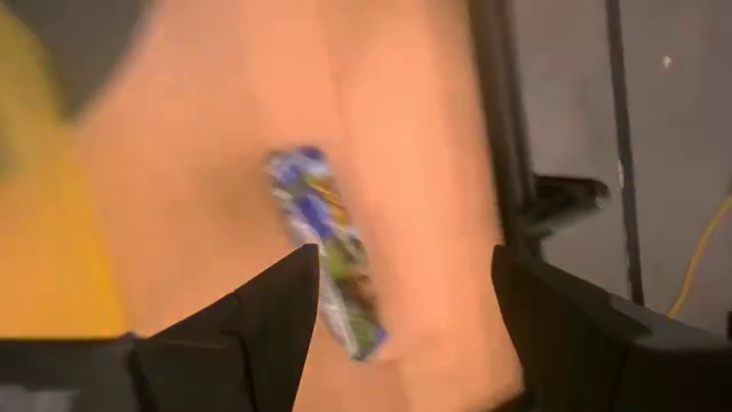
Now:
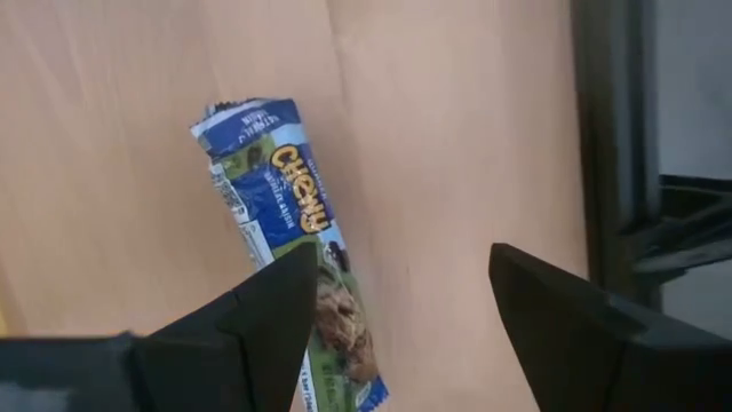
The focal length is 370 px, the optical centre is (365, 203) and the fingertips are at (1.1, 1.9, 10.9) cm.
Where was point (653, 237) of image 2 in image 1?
[536, 213]
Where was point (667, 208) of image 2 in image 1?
[542, 195]
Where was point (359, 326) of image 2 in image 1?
[371, 288]
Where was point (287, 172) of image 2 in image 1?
[321, 192]
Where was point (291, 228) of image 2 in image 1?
[328, 228]
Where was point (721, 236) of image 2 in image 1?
[569, 209]
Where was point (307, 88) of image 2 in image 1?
[325, 136]
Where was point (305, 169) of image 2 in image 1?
[332, 191]
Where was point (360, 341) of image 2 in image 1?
[373, 297]
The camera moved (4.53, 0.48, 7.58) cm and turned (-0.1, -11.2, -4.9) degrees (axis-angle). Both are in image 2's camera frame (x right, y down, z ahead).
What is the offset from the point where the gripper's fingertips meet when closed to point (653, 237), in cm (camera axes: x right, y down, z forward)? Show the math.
Same point in image 1: (536, 213)
Lens distortion: small
Without the rotation = (536, 213) rotated by (0.1, 11.2, 4.9) degrees = (632, 233)
Parallax in x = 632 - 653 = -21 px
Pixels from centre = 632 - 365 = 267 px
Depth = (focal length * move right - pixels from centre * move ahead) / parallax = (370 * 4.53 - 267 * 7.58) / (-21) = (1676.1 - 2023.86) / (-21) = -347.76 / (-21) = 16.6 cm
Right of the camera ~ 13.1 cm
Down from the camera ~ 1.5 cm
Offset = (right, down, depth) - fingertips = (13.1, 1.5, 16.6) - (1.1, 1.9, 10.9) = (12.0, -0.4, 5.7) cm
Is that point where the fingertips would close? no
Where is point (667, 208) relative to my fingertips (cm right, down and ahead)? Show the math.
Same point in image 1: (542, 195)
Lens distortion: small, but there's too little parallax to triangulate reliably
Depth ~ 15.8 cm
Right of the camera ~ 13.1 cm
Down from the camera ~ 0.2 cm
Offset = (right, down, depth) - fingertips = (13.1, 0.2, 15.8) - (1.1, 1.9, 10.9) = (12.0, -1.7, 4.9) cm
Is that point where the fingertips would close? no
